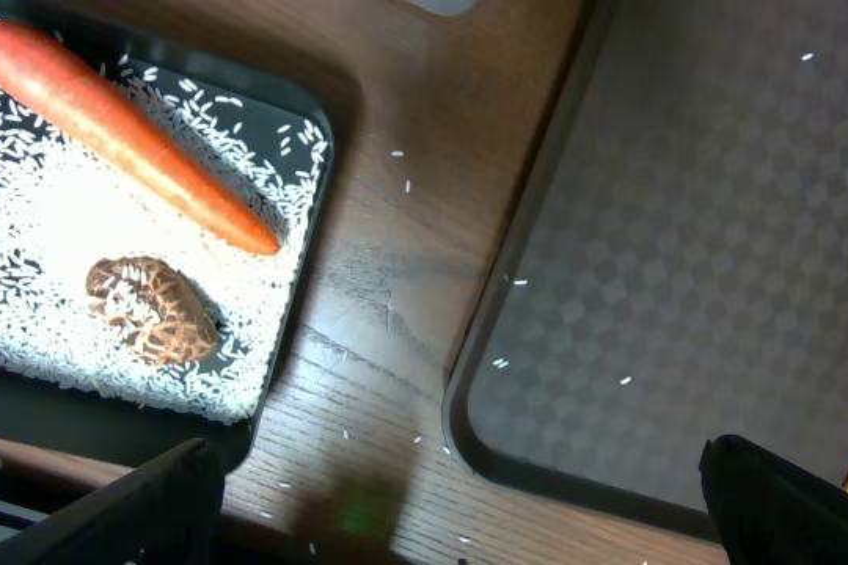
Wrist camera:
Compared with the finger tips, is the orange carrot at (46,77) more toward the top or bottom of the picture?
top
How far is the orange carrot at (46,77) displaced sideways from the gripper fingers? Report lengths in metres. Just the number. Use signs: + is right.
-0.171
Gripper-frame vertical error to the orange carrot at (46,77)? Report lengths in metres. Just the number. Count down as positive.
-0.057
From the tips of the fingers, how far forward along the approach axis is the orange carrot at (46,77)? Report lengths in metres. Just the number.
0.151
